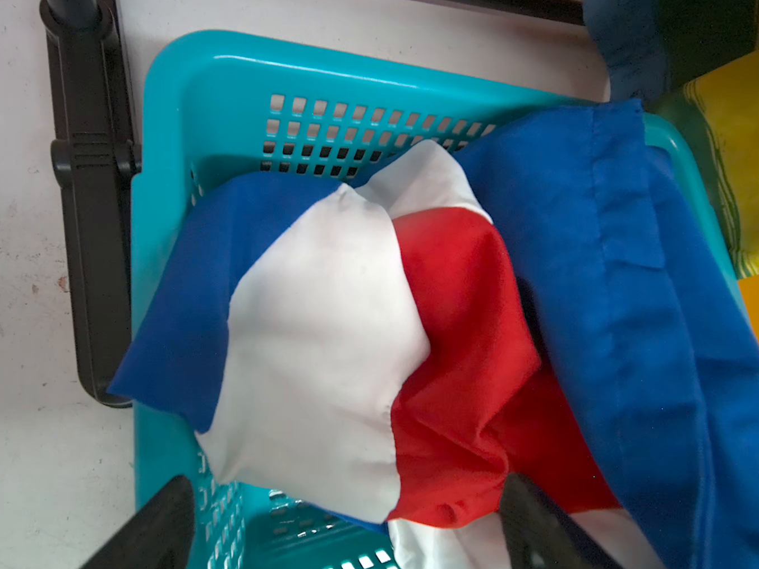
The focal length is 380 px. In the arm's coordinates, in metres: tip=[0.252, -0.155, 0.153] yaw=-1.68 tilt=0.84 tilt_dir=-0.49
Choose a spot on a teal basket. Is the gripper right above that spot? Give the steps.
Teal basket: pixel (249, 104)
Where the gripper would land: (300, 471)
Gap right in the image: about -0.027 m
Gap up in the image: about 0.146 m
Image right, in the arm's axes = (cos(yaw), sin(yaw)) = (cos(-1.68), sin(-1.68)) = (-0.109, -0.994)
Image up, in the arm's axes = (-sin(yaw), cos(yaw)) = (0.994, -0.109)
Move = gap right * image right + gap up * image up = -0.027 * (-0.109, -0.994) + 0.146 * (0.994, -0.109) = (0.148, 0.011) m
Target = tip + move = (0.252, -0.155) + (0.148, 0.011) = (0.400, -0.144) m
Distance to move = sqrt(0.148^2 + 0.011^2) = 0.148 m
Lined up (within 0.02 m)? 0.148 >= 0.02, so no
